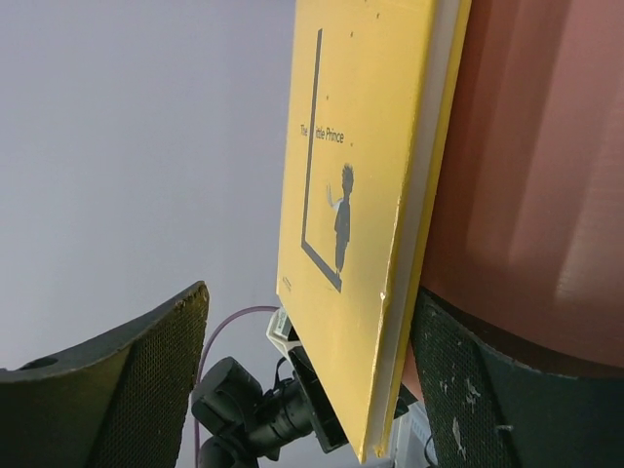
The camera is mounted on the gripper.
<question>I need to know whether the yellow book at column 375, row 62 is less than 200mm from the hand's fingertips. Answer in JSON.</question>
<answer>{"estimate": true}</answer>
